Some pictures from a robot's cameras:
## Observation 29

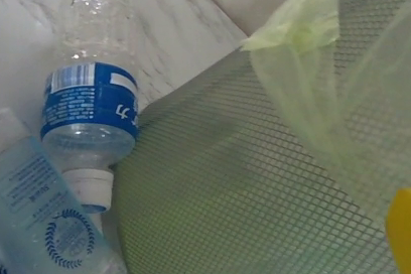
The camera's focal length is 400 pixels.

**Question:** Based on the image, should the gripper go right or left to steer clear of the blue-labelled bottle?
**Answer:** Right.

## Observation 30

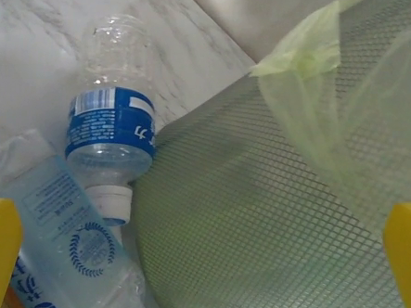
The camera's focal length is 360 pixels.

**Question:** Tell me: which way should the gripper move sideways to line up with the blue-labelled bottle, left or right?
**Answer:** Left.

